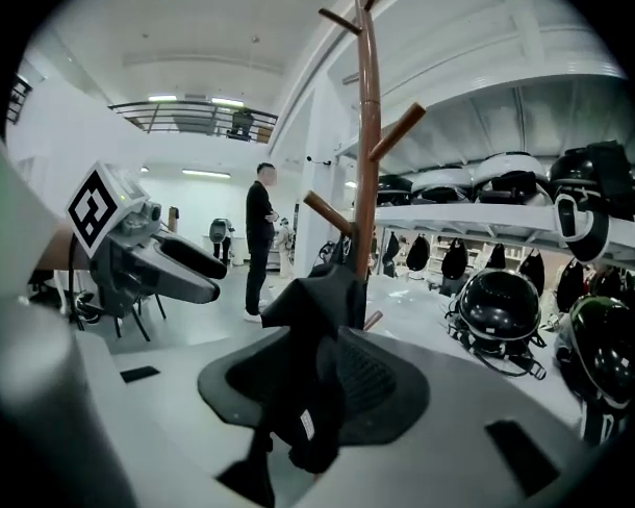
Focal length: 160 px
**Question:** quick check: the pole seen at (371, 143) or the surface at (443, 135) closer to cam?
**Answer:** The pole seen at (371, 143).

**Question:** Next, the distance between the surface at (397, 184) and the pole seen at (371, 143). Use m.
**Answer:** 0.66 m.

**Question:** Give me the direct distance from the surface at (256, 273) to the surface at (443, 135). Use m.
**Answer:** 1.86 m.

